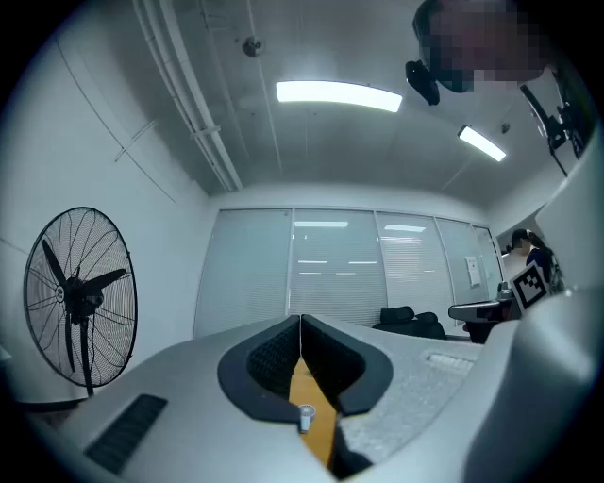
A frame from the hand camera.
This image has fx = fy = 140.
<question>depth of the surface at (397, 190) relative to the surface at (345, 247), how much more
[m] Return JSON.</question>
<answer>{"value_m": 0.36}</answer>
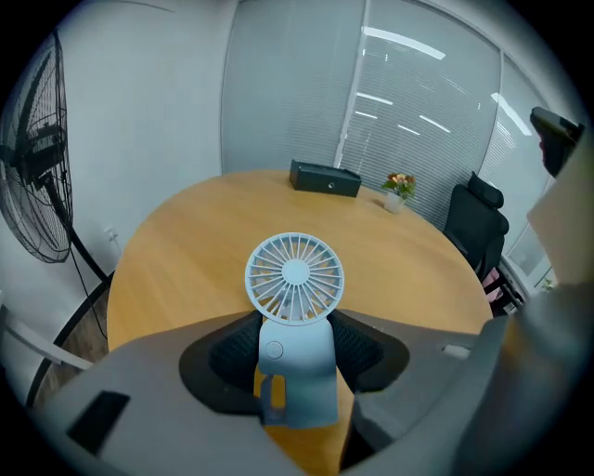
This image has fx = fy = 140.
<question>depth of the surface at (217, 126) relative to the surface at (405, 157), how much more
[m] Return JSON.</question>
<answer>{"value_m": 0.27}</answer>
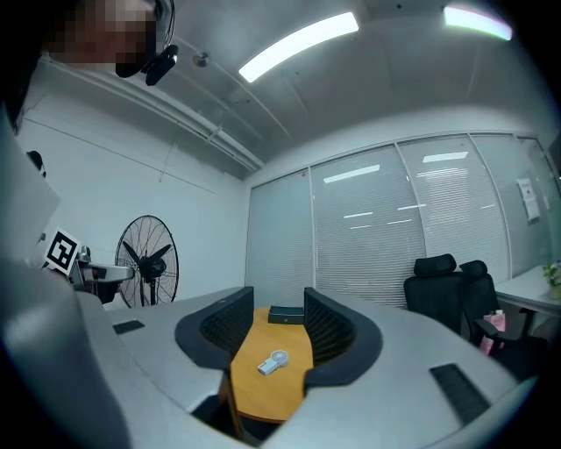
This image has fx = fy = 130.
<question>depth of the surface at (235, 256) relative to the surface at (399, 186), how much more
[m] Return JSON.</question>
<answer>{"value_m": 0.96}</answer>
